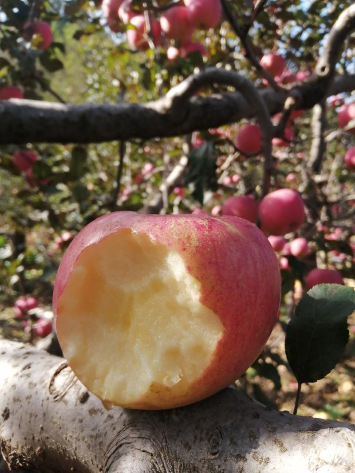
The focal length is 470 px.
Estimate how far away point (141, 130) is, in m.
0.693
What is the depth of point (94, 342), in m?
0.359
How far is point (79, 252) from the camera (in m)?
0.342
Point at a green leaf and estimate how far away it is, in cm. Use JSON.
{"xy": [201, 170], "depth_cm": 65.3}
